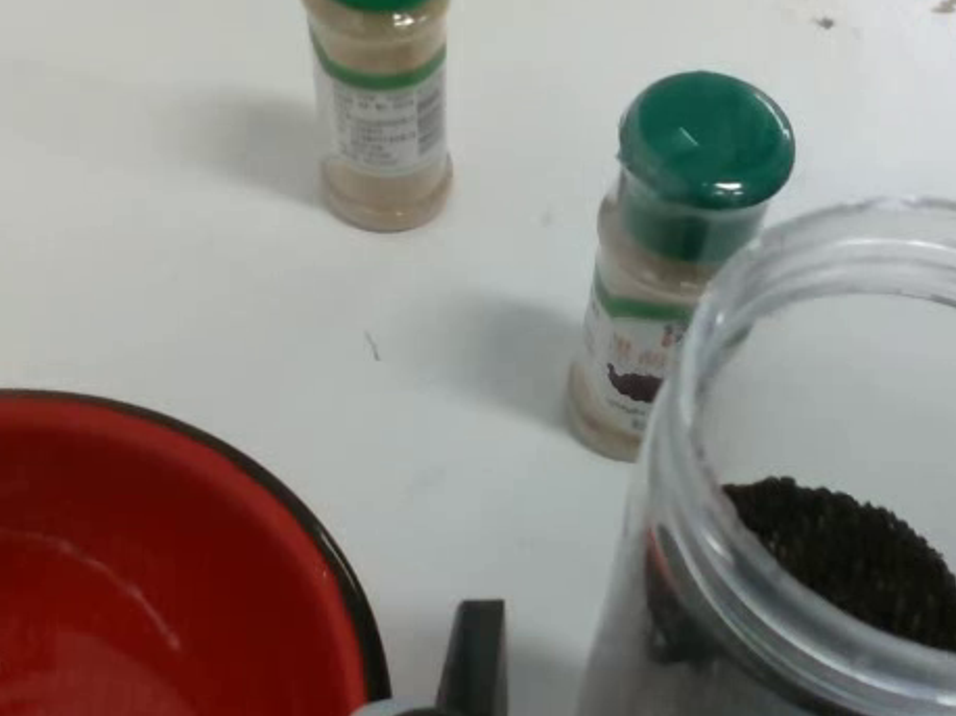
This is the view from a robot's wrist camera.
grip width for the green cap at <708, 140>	3.5 cm
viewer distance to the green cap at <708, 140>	26.0 cm
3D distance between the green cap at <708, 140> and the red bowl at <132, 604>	16.1 cm
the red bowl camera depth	28.3 cm
